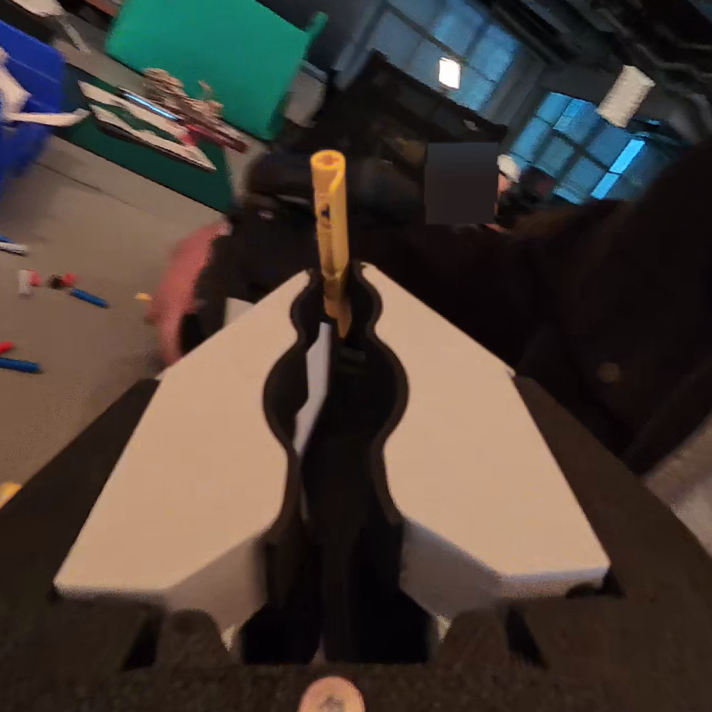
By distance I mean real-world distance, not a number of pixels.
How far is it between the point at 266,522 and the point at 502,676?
32mm

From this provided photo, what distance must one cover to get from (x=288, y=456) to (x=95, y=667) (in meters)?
0.033

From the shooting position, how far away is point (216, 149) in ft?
3.244

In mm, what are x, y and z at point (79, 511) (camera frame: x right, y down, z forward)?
(-36, 20, 73)

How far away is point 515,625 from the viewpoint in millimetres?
64

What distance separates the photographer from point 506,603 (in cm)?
6.5

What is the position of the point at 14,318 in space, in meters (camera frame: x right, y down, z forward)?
(-0.205, -0.024, 0.330)

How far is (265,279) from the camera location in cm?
30.4

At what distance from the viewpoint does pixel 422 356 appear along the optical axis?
10.1cm

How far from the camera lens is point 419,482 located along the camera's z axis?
0.256 ft

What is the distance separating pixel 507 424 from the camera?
0.287ft

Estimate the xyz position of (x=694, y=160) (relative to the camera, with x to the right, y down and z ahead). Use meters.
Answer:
(0.217, -0.127, 0.358)

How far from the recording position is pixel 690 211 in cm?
34.5

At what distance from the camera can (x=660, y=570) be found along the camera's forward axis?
6.8cm
